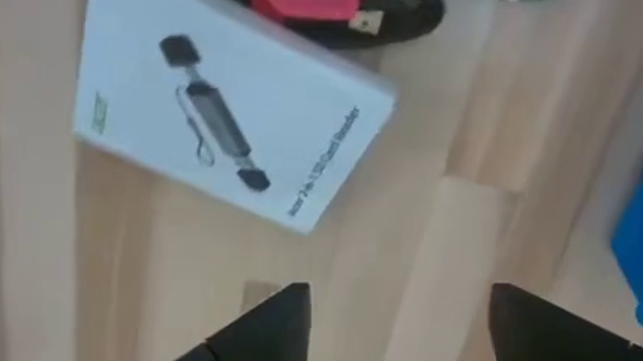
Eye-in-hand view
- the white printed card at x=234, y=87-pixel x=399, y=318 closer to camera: the white printed card at x=234, y=87
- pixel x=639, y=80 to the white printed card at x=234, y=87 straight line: 18.8cm
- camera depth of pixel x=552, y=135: 23.5cm
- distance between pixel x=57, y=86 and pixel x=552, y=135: 23.5cm
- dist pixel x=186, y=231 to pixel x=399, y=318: 12.6cm
